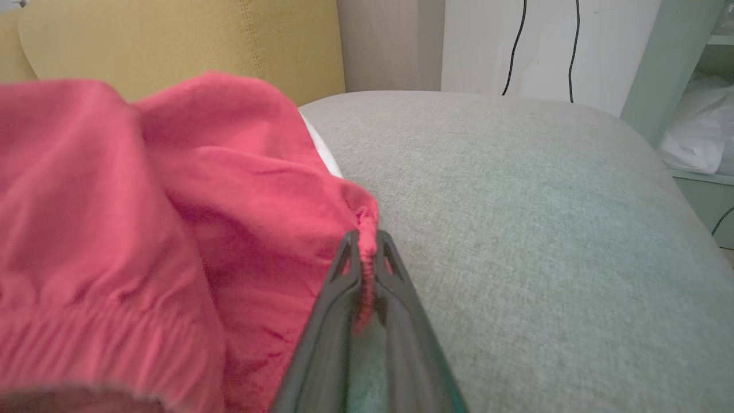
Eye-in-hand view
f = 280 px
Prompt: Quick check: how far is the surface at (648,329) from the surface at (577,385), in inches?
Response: About 1.8 inches.

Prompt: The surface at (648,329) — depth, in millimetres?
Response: About 105 millimetres.

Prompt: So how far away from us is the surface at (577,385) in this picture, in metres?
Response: About 0.091 metres.

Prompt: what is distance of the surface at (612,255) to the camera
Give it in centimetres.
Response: About 13.5 centimetres.

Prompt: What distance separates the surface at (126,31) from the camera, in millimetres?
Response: About 584 millimetres.

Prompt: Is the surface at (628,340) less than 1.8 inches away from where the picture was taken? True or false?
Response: False.

